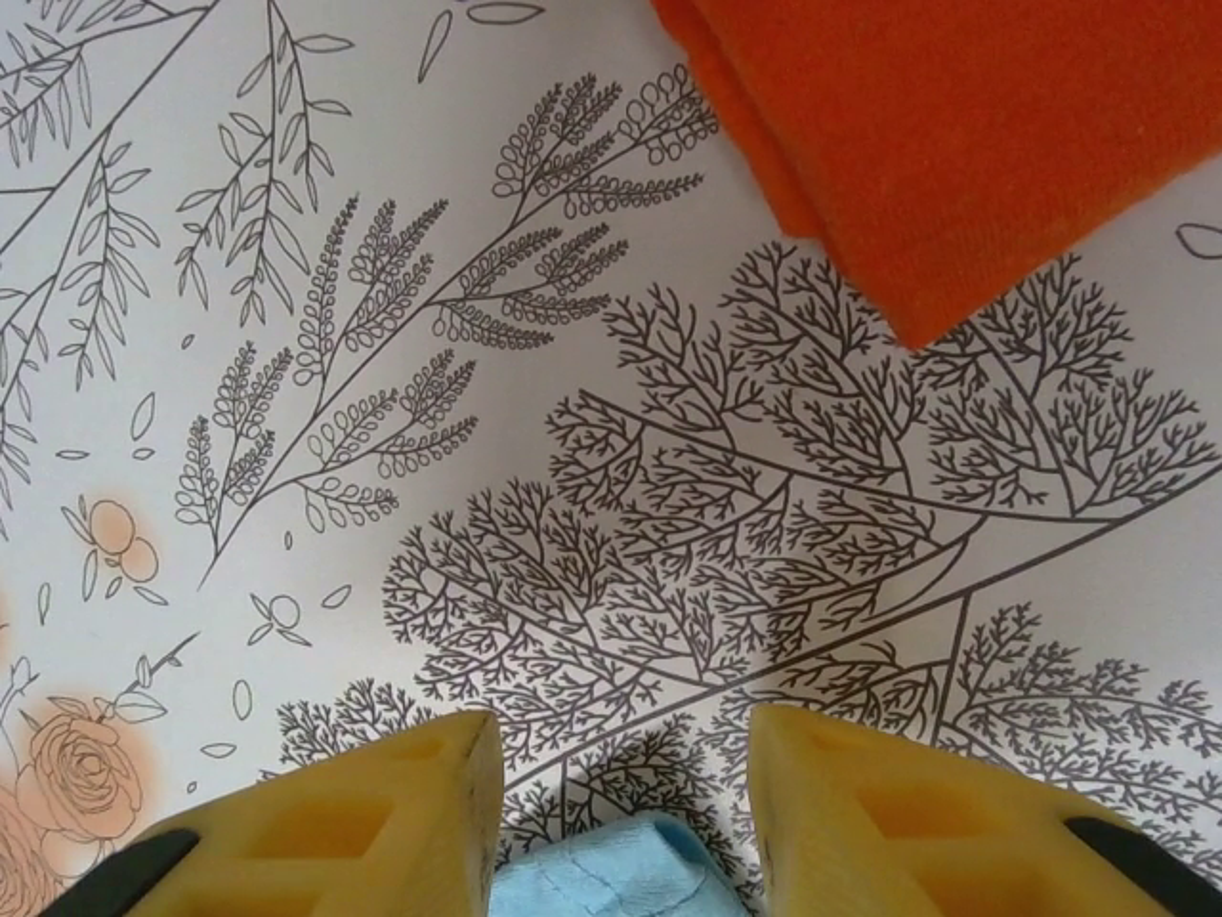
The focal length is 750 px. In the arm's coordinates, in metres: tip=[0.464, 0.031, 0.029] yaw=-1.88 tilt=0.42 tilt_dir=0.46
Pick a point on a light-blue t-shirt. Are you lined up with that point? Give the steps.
Light-blue t-shirt: pixel (611, 870)
Going straight down, the gripper lands at: (651, 697)
Offset right in the image ≈ -0.005 m
Offset up in the image ≈ -0.025 m
Image right, in the arm's axes = (cos(yaw), sin(yaw)) = (cos(-1.88), sin(-1.88)) = (-0.304, -0.953)
Image up, in the arm's axes = (-sin(yaw), cos(yaw)) = (0.953, -0.304)
Move = offset right × image right + offset up × image up = -0.005 × (-0.304, -0.953) + (-0.025) × (0.953, -0.304) = (-0.022, 0.012) m
Goal = tip + move = (0.464, 0.031) + (-0.022, 0.012) = (0.442, 0.043) m
Length of the move = √((-0.022)² + 0.012²) = 0.025 m
Lined up (within 0.02 m)? 0.025 ≥ 0.02, so no
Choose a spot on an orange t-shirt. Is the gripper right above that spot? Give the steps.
Orange t-shirt: pixel (955, 136)
Going straight down, the gripper lands at: (651, 697)
Offset right in the image ≈ 0.034 m
Offset up in the image ≈ 0.068 m
Image right, in the arm's axes = (cos(yaw), sin(yaw)) = (cos(-1.88), sin(-1.88)) = (-0.304, -0.953)
Image up, in the arm's axes = (-sin(yaw), cos(yaw)) = (0.953, -0.304)
Move = offset right × image right + offset up × image up = 0.034 × (-0.304, -0.953) + 0.068 × (0.953, -0.304) = (0.054, -0.053) m
Goal = tip + move = (0.464, 0.031) + (0.054, -0.053) = (0.518, -0.022) m
Length of the move = √(0.054² + (-0.053)²) = 0.076 m
Lined up (within 0.02 m)? 0.076 ≥ 0.02, so no
